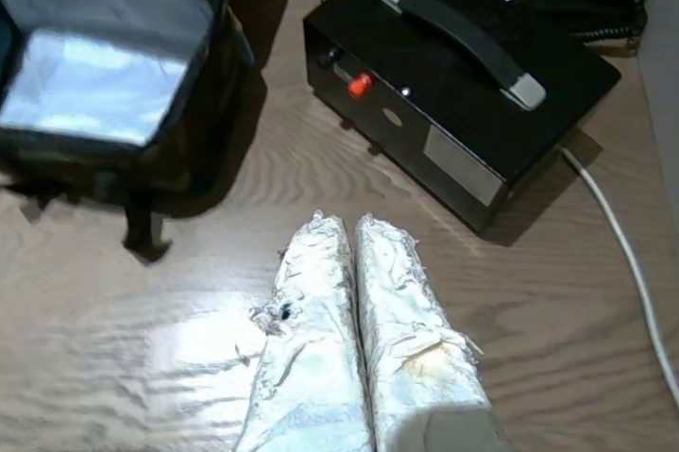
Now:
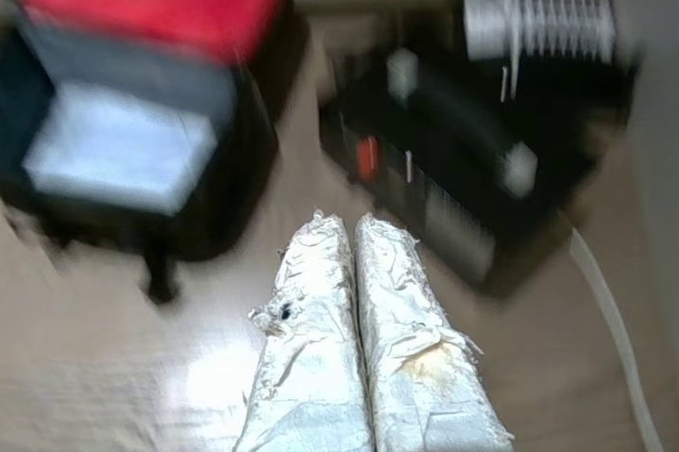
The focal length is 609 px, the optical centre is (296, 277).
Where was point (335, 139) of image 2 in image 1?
[325, 77]
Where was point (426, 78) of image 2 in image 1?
[421, 7]
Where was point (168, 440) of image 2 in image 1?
[161, 404]
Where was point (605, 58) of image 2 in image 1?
out of view
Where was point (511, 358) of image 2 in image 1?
[518, 305]
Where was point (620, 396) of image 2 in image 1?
[635, 341]
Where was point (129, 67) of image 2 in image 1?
[101, 7]
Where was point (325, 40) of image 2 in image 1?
out of view
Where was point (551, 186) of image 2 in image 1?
[561, 116]
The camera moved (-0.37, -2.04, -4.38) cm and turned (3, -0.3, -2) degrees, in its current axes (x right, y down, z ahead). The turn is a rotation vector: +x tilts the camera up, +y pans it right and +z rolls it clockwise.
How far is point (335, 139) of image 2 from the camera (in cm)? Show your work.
Same point in image 1: (325, 77)
Lens distortion: small
With the camera's turn undone = (325, 77) rotated by (-3, 0.3, 2) degrees = (334, 113)
Parallax in y = 113 - 139 = -26 px
Pixels from centre = 113 - 277 = -164 px
Depth = (focal length · move down - pixels from centre · move ahead) / parallax = (609 · (-2.04) - (-164) · (-4.38)) / (-26) = (-1242.36 - 718.32) / (-26) = -1960.68 / (-26) = 75.4 cm
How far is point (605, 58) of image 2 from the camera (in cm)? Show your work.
Same point in image 1: out of view, so can't triangulate
Depth by eye ≈ 78.5 cm
